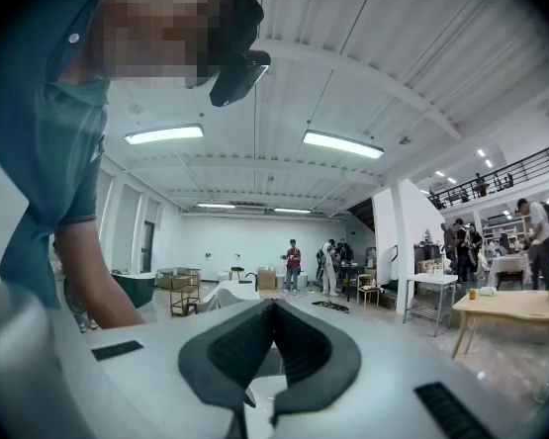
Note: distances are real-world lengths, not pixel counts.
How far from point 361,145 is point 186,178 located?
354.4 cm

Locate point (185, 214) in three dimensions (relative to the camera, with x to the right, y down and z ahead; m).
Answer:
(-2.950, -0.207, 4.572)

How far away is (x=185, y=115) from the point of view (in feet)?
5.024

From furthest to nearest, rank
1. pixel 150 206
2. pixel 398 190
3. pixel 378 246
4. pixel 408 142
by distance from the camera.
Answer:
pixel 150 206 → pixel 378 246 → pixel 398 190 → pixel 408 142

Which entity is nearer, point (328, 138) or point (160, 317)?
point (328, 138)

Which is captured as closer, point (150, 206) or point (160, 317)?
point (160, 317)

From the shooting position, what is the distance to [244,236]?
469.7cm

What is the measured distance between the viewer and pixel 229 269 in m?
4.537

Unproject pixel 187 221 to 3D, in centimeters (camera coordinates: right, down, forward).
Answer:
(-294.5, 5.7, 468.0)

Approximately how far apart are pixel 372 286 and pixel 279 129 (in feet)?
11.501

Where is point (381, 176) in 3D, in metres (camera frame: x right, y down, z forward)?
(2.283, -0.956, 2.761)

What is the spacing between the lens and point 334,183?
336.3 centimetres

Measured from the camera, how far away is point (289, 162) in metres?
2.642

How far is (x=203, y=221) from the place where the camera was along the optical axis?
470.2cm

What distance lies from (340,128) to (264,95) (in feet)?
3.467

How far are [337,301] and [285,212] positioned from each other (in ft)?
9.815

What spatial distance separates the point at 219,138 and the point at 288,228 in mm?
3364

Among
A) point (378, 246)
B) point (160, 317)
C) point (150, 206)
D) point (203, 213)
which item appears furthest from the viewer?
point (203, 213)

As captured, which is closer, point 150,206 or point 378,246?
point 378,246

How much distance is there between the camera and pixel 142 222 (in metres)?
2.980

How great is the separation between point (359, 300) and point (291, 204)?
10.680 ft

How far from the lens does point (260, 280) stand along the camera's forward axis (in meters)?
4.258

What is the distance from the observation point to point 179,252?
14.749 ft
